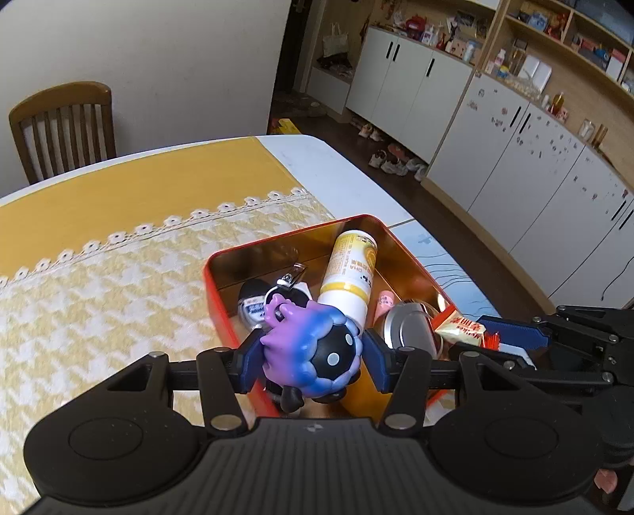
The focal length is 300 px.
**From this vantage point, how far off is point (362, 130)?
(A) 7.6 feet
(B) 15.9 feet**
A

**depth check: point (415, 193) beyond point (187, 448)?
(A) No
(B) Yes**
B

**What is the distance between the camera and point (143, 317)?
(A) 1.6 feet
(B) 0.8 feet**
B

**Who's farther from the camera here, point (92, 348) or point (290, 42)?
(A) point (92, 348)
(B) point (290, 42)**
B

**From the camera, how far is point (387, 170)?
(A) 13.6 feet
(B) 6.6 feet
(C) 9.4 feet**
B

**Next, the distance between point (415, 193) and point (290, 42).
(A) 1.9 feet
(B) 3.5 feet
(C) 11.5 feet
(D) 6.3 feet**
D

